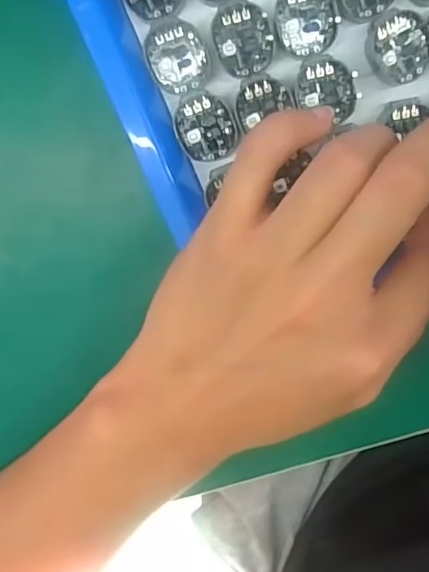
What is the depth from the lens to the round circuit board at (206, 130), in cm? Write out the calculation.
Edge pixels: (205, 91), (205, 162)
Physical size across the line of sight ≈ 3.0 cm
Size in pixels = 162 − 91 = 71 px
Focal length ≈ 540 px
Distance = focal length × physical size ÷ size in pixels = 540 × 3.0 ÷ 71 = 22.8 cm
